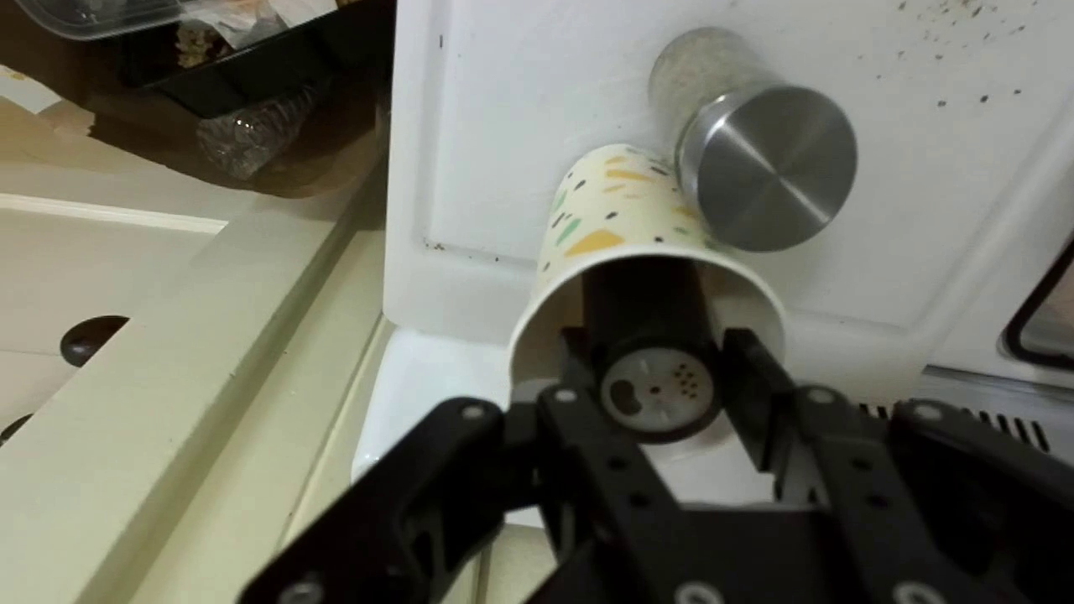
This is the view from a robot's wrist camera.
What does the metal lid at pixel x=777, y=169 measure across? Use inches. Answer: I'd estimate 1.7 inches.
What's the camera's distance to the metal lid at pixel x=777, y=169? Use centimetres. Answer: Roughly 16.0 centimetres.
